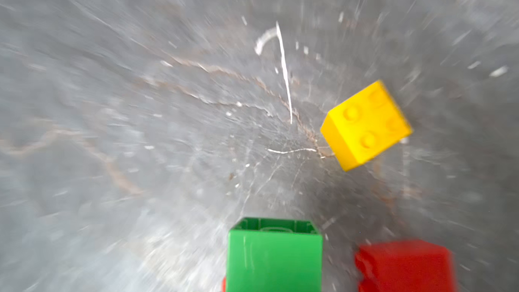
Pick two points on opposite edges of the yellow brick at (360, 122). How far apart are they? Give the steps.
Physical size ≈ 3.1 cm
Endpoints: (346, 100), (380, 152)
Apparent size = sqrt((380 - 346)^2 + (152 - 100)^2) = 62 px
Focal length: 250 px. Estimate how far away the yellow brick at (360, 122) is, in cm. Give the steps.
Depth = focal length * physical size / apparent size = 250 * 3.1 / 62 = 12.5 cm
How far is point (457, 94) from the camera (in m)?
0.171
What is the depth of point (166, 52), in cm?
18.7
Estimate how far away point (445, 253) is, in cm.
13.1
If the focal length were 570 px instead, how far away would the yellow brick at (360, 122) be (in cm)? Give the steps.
Depth = focal length * physical size / apparent size = 570 * 3.1 / 62 = 28.5 cm
